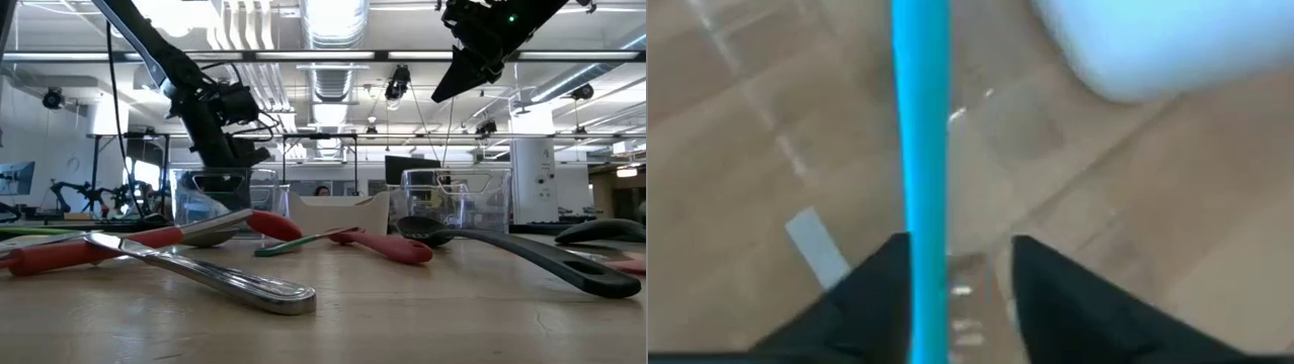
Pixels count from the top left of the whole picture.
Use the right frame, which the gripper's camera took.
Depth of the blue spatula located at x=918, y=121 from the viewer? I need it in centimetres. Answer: Roughly 14.5 centimetres
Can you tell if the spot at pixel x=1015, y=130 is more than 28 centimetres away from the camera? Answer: No
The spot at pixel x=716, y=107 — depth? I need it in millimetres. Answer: Roughly 134 millimetres
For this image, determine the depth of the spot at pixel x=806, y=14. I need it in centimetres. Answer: Roughly 14.4 centimetres
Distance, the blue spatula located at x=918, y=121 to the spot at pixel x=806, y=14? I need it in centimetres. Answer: Roughly 4.9 centimetres
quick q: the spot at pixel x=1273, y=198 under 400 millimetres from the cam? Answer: Yes
